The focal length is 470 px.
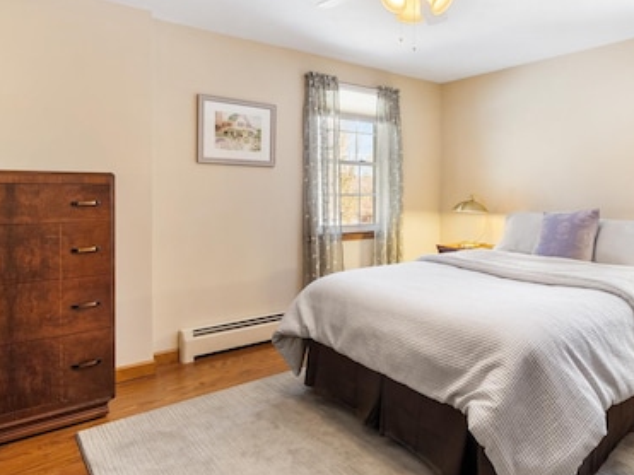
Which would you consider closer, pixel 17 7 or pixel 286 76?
pixel 17 7

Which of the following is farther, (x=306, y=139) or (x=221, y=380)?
(x=306, y=139)

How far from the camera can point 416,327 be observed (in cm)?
211

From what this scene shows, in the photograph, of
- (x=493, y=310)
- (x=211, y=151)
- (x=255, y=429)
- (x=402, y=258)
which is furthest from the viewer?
(x=402, y=258)

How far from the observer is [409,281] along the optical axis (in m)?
2.63

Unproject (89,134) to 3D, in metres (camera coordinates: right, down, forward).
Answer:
(-1.38, -0.67, 3.23)

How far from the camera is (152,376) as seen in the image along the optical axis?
11.5ft

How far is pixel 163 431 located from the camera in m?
2.70

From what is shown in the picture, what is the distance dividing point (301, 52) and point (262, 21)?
0.73 m

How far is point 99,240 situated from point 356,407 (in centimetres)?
167

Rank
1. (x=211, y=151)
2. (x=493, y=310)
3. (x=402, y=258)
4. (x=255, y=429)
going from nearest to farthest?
1. (x=493, y=310)
2. (x=255, y=429)
3. (x=211, y=151)
4. (x=402, y=258)

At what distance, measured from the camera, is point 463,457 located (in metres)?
1.89

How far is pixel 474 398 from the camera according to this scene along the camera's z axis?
5.65 feet

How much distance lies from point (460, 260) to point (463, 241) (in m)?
1.70

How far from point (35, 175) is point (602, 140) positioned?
12.4 feet

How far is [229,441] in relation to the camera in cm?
252

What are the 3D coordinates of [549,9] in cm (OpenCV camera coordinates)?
(152, -150, 273)

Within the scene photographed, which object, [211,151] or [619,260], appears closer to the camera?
[619,260]

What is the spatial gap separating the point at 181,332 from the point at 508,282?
239 centimetres

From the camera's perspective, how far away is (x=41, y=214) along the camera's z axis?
2699 mm

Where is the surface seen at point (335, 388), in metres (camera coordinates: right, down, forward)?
(0.14, 0.85, 2.75)

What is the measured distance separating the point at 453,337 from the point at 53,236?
211cm

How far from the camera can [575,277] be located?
231 cm
